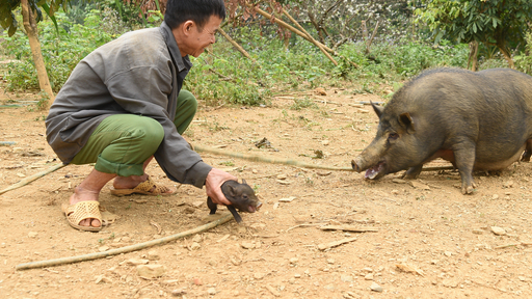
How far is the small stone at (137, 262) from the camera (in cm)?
260.5
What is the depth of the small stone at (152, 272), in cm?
251.2
